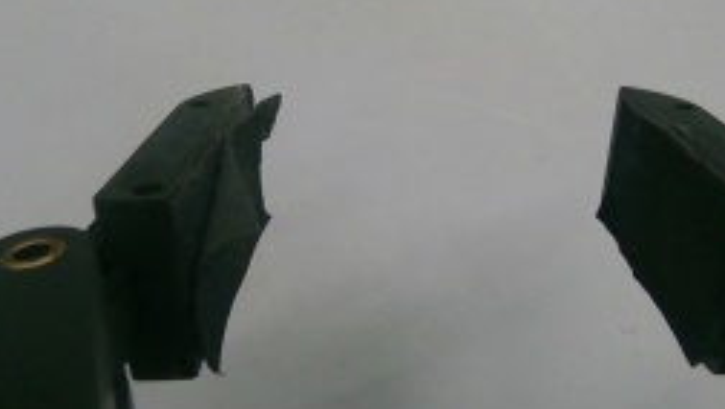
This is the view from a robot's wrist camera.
Operator: Tell me the distance from the viewpoint to the point at (317, 246). Report lengths in centimetres. Just the number.
Robot: 15.3
Operator: Find the depth of the point at (116, 185). Report lengths in centimetres. Just the number.
Robot: 7.8
Operator: Work out how far the point at (430, 220) is from the camera's viewpoint. Report lengths in centimetres. Just the number.
Robot: 16.0
Operator: Estimate how far from the lens the point at (432, 139) is. Report lengths in centimetres. Just the number.
Robot: 17.7
Operator: How far is the point at (496, 260) from where the picture was taken? Report lengths in centimetres. Just the number.
Robot: 15.4
